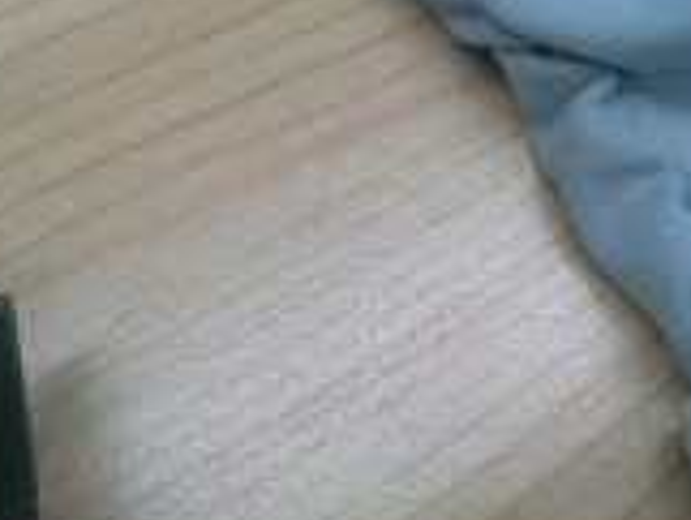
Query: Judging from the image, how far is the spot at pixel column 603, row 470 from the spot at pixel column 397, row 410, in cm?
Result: Estimated: 2.3 cm.
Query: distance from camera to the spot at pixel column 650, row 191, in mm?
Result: Roughly 97 mm.
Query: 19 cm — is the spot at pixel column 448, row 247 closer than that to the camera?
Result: Yep
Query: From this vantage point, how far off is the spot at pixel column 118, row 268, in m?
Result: 0.109 m from the camera.
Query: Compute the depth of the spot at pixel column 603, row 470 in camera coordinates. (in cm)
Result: About 10.0 cm.
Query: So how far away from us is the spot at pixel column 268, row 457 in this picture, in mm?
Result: I'd say 101 mm.
